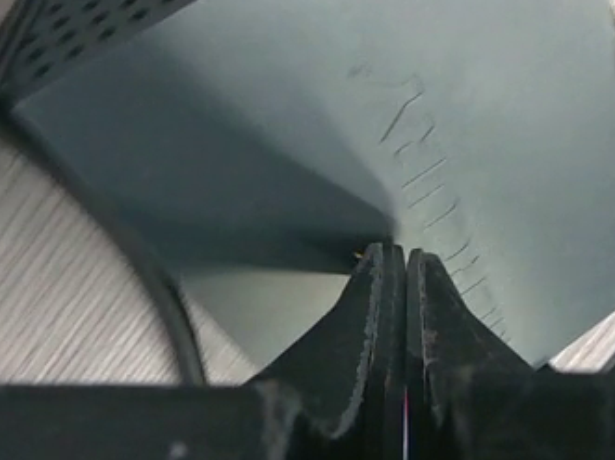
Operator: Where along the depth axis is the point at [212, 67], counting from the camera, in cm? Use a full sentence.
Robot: From the viewpoint of this photo, the point at [212, 67] is 11 cm away.
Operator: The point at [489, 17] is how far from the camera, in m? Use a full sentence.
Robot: The z-distance from the camera to the point at [489, 17] is 0.13 m.
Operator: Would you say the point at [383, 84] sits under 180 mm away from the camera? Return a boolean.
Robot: True
